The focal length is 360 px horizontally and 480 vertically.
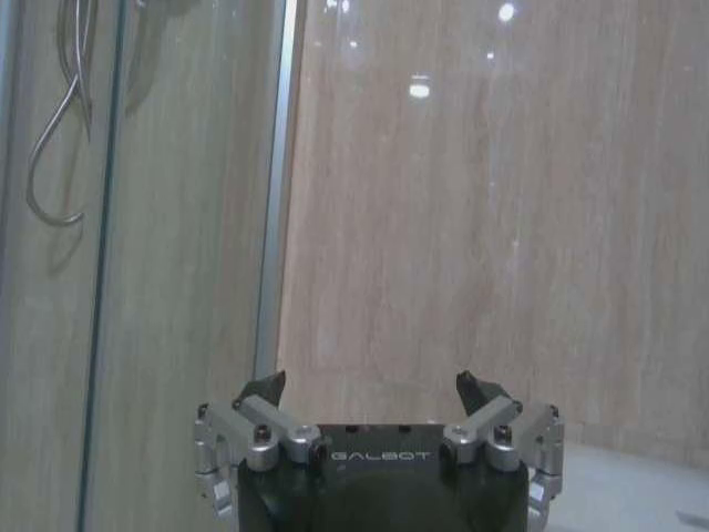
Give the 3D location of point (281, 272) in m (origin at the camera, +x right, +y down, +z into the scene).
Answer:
(-0.150, -0.003, 0.683)

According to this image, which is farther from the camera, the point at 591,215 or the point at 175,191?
the point at 591,215

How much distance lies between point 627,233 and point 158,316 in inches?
28.04

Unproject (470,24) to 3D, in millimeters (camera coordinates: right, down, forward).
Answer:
(199, -339, 641)

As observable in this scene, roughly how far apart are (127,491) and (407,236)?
488 mm

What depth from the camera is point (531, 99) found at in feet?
2.025

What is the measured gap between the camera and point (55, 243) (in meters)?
0.306

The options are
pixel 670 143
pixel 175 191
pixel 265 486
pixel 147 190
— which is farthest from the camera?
pixel 670 143

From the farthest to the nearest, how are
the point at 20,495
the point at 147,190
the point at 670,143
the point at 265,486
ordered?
1. the point at 670,143
2. the point at 147,190
3. the point at 20,495
4. the point at 265,486

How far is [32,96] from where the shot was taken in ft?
0.921

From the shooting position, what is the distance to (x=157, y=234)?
407 mm

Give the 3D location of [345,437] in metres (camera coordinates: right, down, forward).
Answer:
(-0.006, 0.047, 0.136)

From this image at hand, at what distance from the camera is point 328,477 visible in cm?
11.9

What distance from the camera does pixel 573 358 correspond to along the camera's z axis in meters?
0.603

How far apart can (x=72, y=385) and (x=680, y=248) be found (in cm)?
83.3

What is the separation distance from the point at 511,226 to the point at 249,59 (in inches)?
19.74

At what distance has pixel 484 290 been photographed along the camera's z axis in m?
0.627

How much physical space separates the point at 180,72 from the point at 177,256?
0.181 m

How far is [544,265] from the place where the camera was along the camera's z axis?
0.612m

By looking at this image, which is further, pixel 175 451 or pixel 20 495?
pixel 175 451

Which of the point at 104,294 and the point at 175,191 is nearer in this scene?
the point at 104,294

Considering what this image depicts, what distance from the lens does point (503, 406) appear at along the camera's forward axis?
0.147m

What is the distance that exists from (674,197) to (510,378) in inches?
13.61
